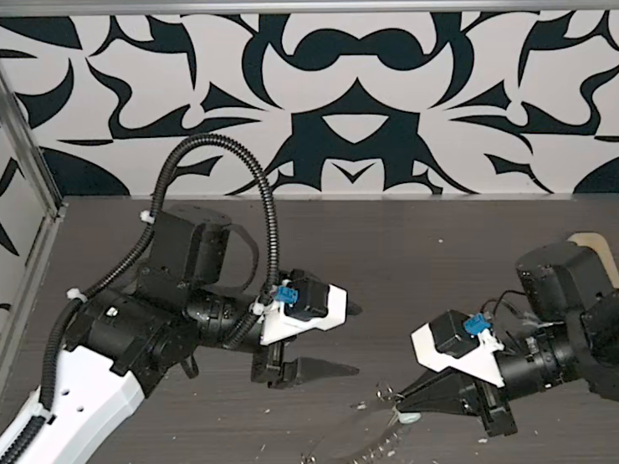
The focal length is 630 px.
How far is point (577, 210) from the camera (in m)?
1.264
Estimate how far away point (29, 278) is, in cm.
117.8
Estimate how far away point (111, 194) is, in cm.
126.2
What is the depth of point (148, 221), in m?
0.548
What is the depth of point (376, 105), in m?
1.112
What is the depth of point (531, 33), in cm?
101.5
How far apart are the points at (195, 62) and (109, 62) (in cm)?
14.1
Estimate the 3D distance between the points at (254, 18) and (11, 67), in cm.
41.5
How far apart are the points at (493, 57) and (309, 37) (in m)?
0.304
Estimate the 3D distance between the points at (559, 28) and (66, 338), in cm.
88.4
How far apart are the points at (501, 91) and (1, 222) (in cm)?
89.9
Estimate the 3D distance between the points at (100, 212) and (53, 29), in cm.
35.9
